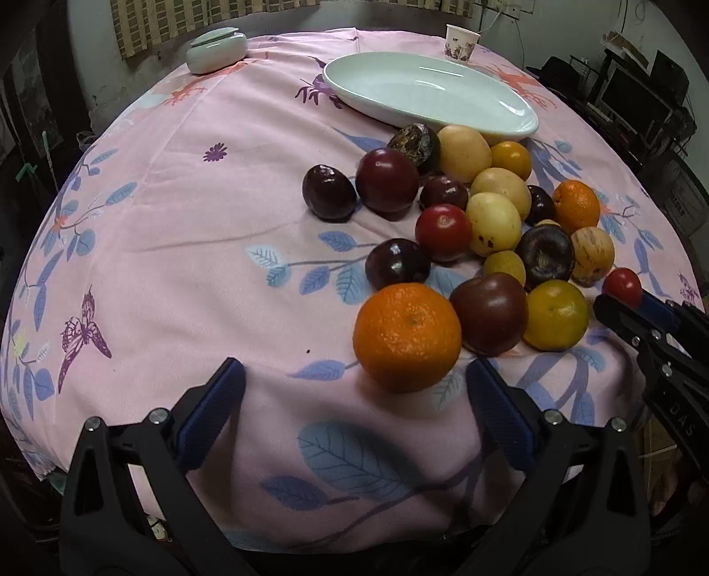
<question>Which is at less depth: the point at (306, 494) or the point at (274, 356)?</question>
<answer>The point at (306, 494)</answer>
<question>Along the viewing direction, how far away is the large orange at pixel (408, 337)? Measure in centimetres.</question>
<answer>9.5 centimetres</answer>
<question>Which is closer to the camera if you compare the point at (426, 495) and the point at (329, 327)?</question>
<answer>The point at (426, 495)</answer>
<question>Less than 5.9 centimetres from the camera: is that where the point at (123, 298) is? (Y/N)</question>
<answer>N</answer>
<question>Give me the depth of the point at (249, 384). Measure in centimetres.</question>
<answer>10.7 centimetres</answer>
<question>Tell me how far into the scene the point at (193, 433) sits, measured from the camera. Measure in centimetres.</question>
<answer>6.3 centimetres</answer>
